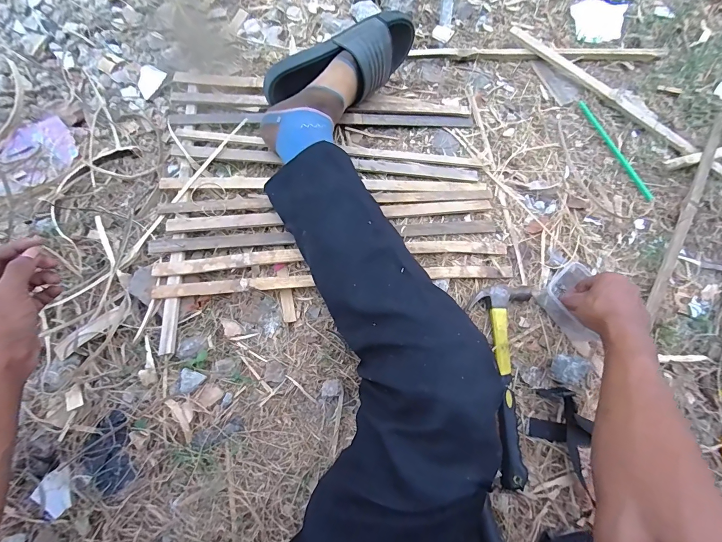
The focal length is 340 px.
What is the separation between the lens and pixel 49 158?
546mm

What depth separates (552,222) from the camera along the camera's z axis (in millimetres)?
546

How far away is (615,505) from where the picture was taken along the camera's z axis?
0.25m

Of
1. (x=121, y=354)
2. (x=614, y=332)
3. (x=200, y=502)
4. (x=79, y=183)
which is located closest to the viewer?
(x=614, y=332)

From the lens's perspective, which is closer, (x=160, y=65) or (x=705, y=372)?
(x=705, y=372)

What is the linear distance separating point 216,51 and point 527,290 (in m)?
0.67

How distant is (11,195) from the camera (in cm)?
51.0

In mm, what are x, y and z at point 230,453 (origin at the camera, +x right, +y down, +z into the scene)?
(-167, 233, 433)

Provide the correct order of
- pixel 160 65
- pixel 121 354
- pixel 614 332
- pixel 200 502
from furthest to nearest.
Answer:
pixel 160 65 → pixel 121 354 → pixel 200 502 → pixel 614 332

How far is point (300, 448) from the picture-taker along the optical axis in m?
0.44

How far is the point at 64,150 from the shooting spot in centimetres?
55.3

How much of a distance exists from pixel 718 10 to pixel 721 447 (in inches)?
34.19

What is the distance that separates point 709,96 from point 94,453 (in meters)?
1.18

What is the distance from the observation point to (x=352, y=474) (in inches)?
13.12

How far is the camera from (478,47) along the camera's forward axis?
67.0 cm

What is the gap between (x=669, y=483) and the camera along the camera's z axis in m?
0.24

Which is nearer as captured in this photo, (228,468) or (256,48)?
(228,468)

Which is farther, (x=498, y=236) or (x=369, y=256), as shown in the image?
(x=498, y=236)

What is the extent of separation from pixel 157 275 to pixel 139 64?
415 mm

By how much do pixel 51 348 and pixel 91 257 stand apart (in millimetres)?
133

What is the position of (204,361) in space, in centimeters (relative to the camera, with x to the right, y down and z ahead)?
(-21.1, 12.1, 45.5)

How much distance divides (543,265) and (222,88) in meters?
0.63

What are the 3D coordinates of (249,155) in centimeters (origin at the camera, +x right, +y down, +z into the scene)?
(-18.4, -19.0, 55.5)
